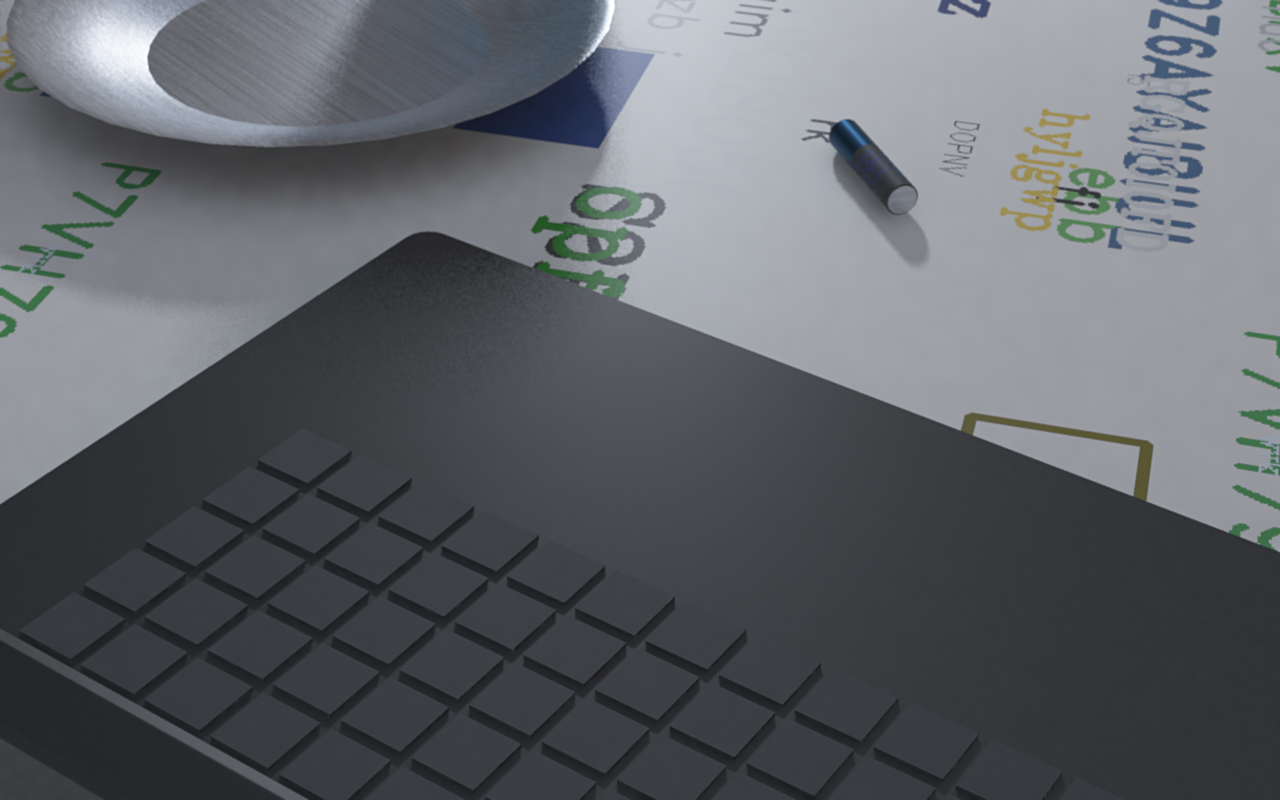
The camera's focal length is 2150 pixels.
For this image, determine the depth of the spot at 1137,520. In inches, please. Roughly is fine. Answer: 20 inches
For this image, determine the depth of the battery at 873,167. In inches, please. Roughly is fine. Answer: 26 inches
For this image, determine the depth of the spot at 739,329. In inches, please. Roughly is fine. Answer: 23 inches
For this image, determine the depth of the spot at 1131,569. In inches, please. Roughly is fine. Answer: 19 inches
